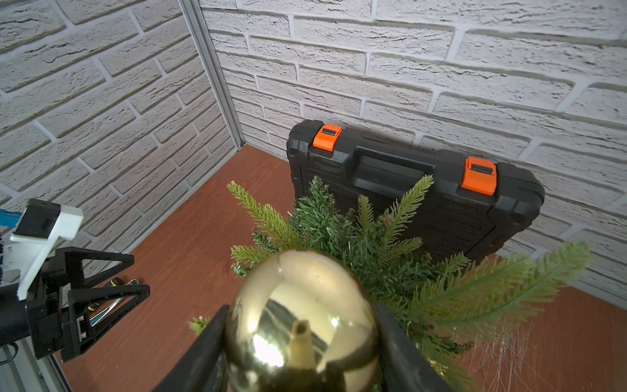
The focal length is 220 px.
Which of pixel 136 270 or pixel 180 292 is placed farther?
pixel 136 270

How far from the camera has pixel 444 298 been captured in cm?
15.7

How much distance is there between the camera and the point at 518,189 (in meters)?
0.283

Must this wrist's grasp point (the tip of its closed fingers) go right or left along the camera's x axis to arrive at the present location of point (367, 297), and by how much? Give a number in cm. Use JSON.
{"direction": "right", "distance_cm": 2.4}

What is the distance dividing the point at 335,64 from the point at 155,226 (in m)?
0.682

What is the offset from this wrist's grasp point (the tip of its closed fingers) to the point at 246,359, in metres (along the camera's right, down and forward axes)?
(-0.018, -0.003, -0.028)

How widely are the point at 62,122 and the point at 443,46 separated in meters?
0.751

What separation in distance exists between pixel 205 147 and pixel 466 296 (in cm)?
82.1

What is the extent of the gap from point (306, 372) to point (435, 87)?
48.8cm

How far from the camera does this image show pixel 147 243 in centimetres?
60.6

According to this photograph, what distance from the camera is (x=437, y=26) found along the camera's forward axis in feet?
1.167

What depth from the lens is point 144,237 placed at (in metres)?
0.676

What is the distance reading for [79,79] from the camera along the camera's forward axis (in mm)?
460

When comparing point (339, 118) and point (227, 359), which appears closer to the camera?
point (227, 359)

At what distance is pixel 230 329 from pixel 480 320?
0.530 feet

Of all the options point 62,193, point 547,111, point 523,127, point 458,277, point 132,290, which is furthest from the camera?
point 62,193

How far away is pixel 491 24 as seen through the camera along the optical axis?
320 mm

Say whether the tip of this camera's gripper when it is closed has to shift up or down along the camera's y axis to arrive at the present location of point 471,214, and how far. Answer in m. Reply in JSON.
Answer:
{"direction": "up", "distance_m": 0.021}

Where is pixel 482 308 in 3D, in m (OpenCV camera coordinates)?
(0.118, 0.071, 0.144)

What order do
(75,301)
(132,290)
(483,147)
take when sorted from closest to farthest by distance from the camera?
(75,301) → (132,290) → (483,147)

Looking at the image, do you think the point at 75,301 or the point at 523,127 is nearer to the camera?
the point at 75,301

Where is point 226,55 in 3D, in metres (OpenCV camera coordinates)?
(-0.232, -0.391, 0.674)

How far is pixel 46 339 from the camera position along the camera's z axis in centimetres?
22.9

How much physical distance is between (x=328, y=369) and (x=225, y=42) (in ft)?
2.531

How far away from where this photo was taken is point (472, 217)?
316mm

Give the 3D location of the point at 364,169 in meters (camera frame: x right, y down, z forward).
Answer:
(0.107, -0.038, 0.381)

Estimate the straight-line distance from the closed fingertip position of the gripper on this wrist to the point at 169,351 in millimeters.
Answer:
523
